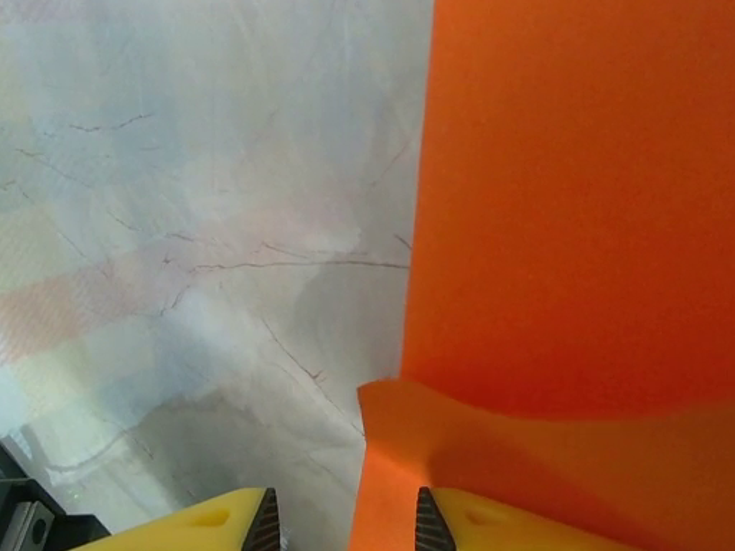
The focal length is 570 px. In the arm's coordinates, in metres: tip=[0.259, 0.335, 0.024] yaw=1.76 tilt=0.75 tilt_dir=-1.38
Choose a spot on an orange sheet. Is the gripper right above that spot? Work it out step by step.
Orange sheet: at (694, 487)
Going straight down, the gripper lands at: (384, 483)
Offset right in the picture ≈ 0.042 m
Offset up in the picture ≈ 0.026 m
Picture right, in the arm's axes = (cos(yaw), sin(yaw)) = (cos(1.76), sin(1.76)) = (-0.188, 0.982)
Picture up, in the arm's axes = (-sin(yaw), cos(yaw)) = (-0.982, -0.188)
Move = offset right * picture right + offset up * picture up = 0.042 * (-0.188, 0.982) + 0.026 * (-0.982, -0.188) = (-0.033, 0.036) m
New position = tip + move = (0.259, 0.335) + (-0.033, 0.036) = (0.226, 0.371) m
Distance to move = sqrt((-0.033)^2 + 0.036^2) = 0.049 m
Lined up (within 0.02 m)? 0.049 >= 0.02, so no
